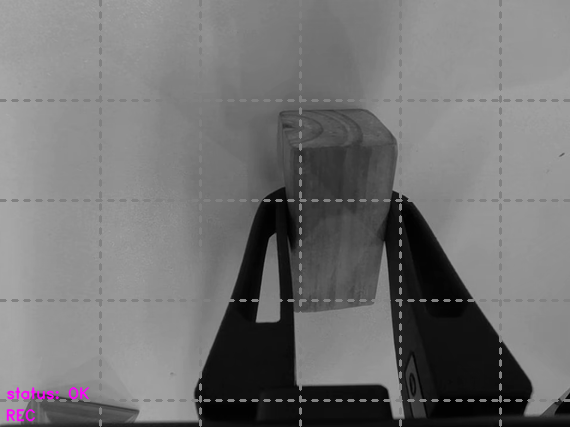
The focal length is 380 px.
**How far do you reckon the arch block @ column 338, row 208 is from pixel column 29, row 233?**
0.110m

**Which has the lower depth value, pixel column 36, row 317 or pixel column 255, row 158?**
pixel column 255, row 158

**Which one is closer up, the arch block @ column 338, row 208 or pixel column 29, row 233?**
the arch block @ column 338, row 208

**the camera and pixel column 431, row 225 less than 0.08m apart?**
no

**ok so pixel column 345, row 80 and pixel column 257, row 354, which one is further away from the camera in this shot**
pixel column 345, row 80

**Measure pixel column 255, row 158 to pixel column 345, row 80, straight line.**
0.039m

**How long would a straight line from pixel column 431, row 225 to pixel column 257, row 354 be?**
0.109m

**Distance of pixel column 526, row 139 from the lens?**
0.138m

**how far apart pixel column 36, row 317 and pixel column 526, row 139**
0.204m

